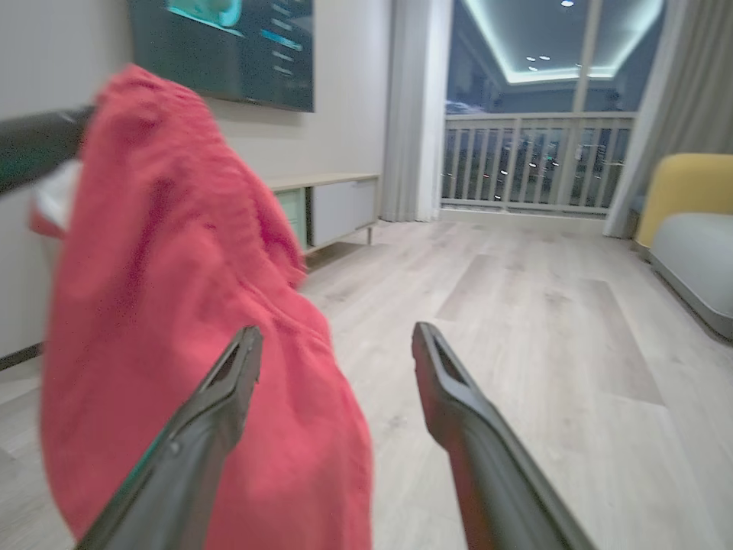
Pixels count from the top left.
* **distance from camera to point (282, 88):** 203 cm
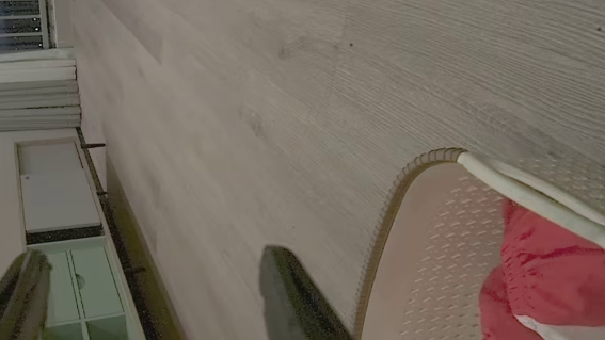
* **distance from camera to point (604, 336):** 43 cm
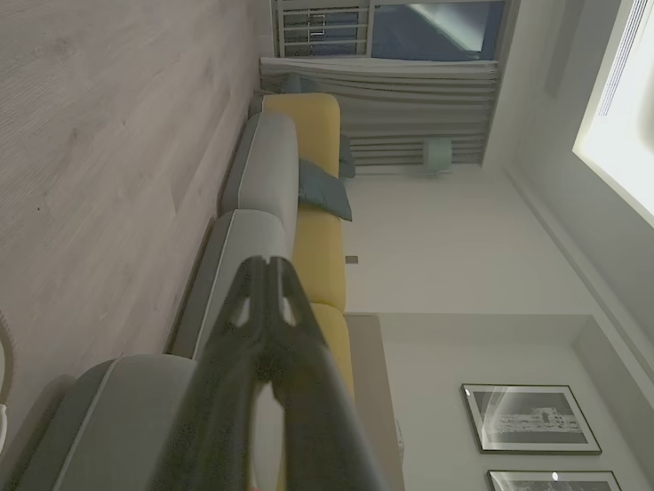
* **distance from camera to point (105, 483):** 63 cm
